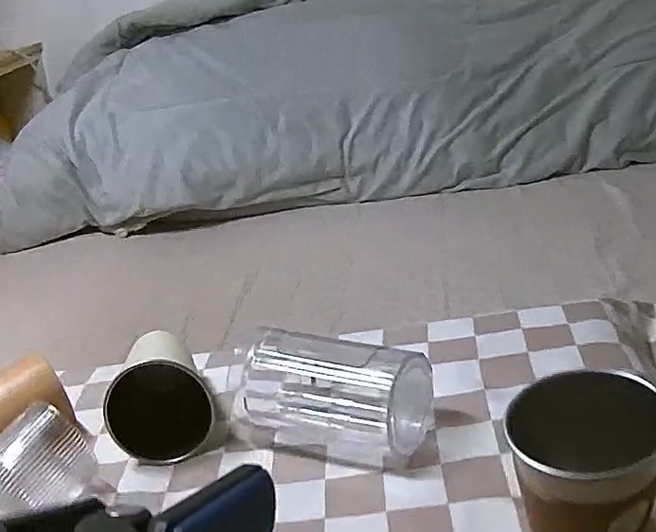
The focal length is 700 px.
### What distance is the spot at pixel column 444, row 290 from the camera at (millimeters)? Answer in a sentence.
The spot at pixel column 444, row 290 is at a depth of 844 mm.

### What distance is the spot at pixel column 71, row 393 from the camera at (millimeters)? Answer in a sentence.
The spot at pixel column 71, row 393 is at a depth of 635 mm.

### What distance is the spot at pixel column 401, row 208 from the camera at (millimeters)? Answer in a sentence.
The spot at pixel column 401, row 208 is at a depth of 1111 mm.

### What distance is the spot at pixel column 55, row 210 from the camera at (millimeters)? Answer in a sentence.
The spot at pixel column 55, row 210 is at a depth of 1182 mm.

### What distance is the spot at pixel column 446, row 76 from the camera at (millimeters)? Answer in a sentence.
The spot at pixel column 446, row 76 is at a depth of 1161 mm.

